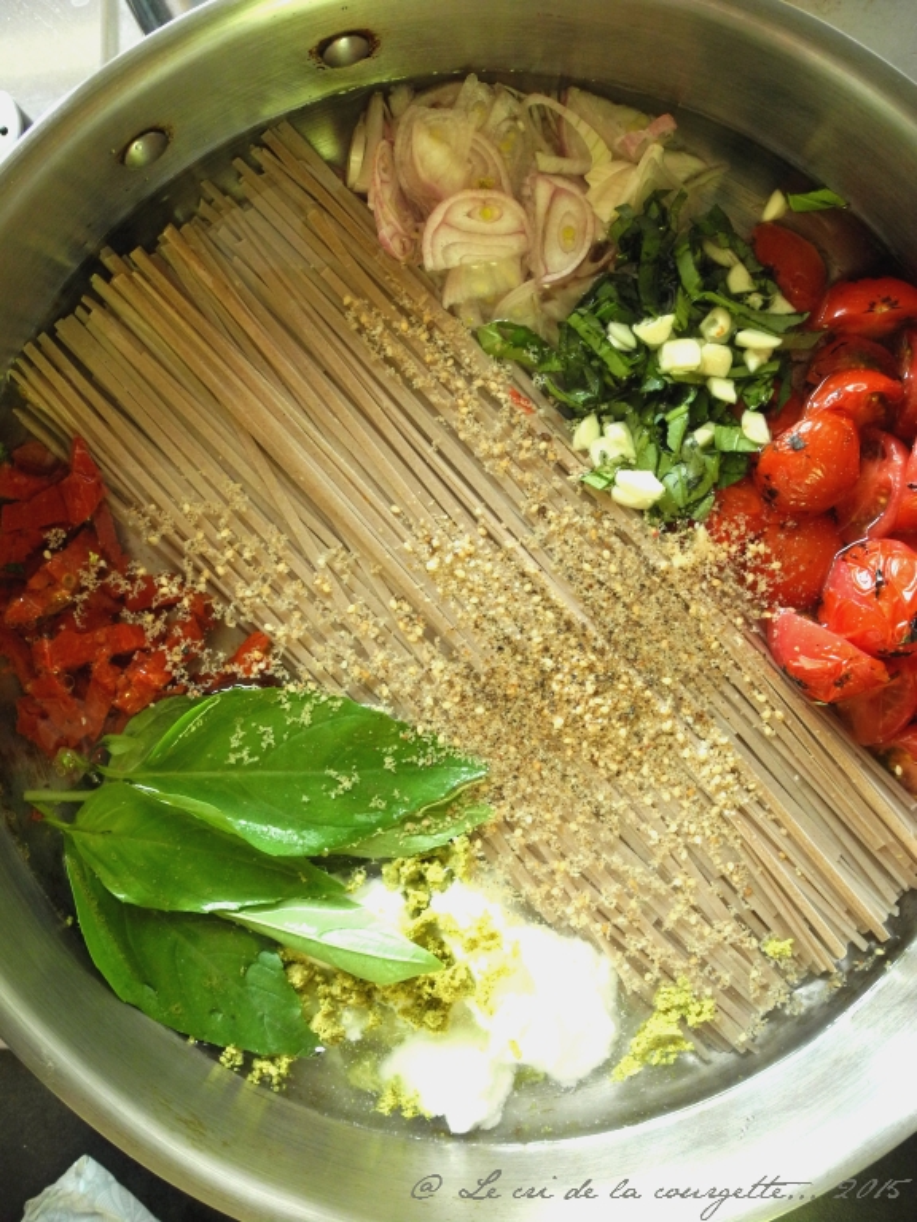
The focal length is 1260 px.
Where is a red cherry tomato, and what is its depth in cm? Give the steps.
Position in the image: (822, 659)
Opposite edges: (768, 629), (874, 689)
Span in the image = sqrt((874 - 768)**2 + (689 - 629)**2) = 122 px
Physical span ~ 2.9 cm
Depth = focal length * physical span / span in the image = 1260 * 2.9 / 122 = 30.0 cm
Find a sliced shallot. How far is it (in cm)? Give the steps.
Position in the image: (392, 207)
Opposite edges: (378, 143), (405, 261)
Span in the image = sqrt((405 - 378)**2 + (261 - 143)**2) = 121 px
Physical span ~ 3.0 cm
Depth = focal length * physical span / span in the image = 1260 * 3.0 / 121 = 31.2 cm
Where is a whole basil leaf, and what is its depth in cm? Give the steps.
Position in the image: (296, 770)
Opposite edges: (112, 761), (481, 777)
Span in the image = sqrt((481 - 112)**2 + (777 - 761)**2) = 369 px
Physical span ~ 8.7 cm
Depth = focal length * physical span / span in the image = 1260 * 8.7 / 369 = 29.7 cm
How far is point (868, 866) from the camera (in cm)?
31.8
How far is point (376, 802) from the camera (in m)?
0.30
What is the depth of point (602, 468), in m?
0.31
